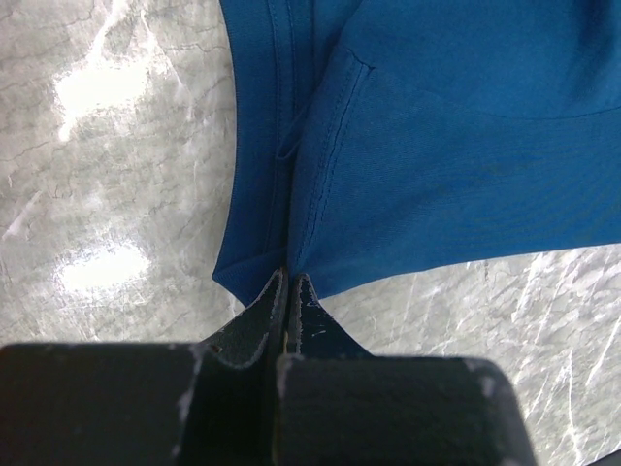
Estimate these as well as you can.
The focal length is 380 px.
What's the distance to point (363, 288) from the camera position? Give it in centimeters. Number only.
21.0
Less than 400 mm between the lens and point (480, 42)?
Yes.
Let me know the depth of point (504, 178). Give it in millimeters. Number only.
205
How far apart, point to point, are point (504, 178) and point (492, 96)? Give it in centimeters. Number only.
4.4
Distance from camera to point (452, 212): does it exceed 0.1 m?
Yes.
